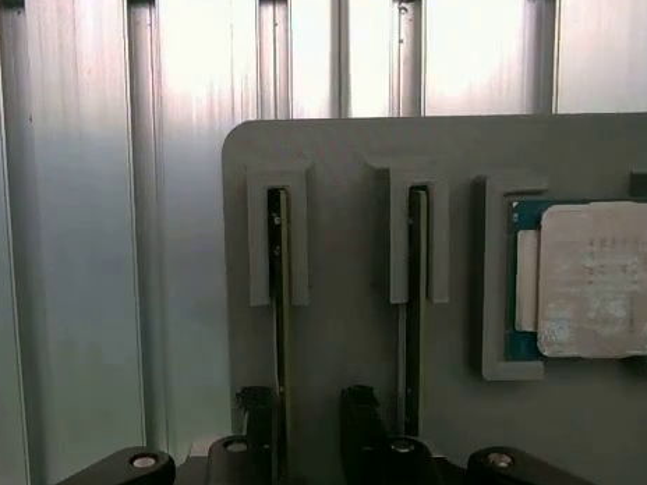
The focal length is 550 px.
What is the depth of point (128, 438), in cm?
17.8
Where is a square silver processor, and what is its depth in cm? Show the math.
Pixel: (610, 289)
Edges: (614, 202), (614, 357)
Size in the image = 357 - 202 = 155 px
True size ≈ 4.2 cm
Depth = focal length · true size / size in the image = 550 · 4.2 / 155 = 14.9 cm
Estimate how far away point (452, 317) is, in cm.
15.9
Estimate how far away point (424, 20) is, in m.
0.161
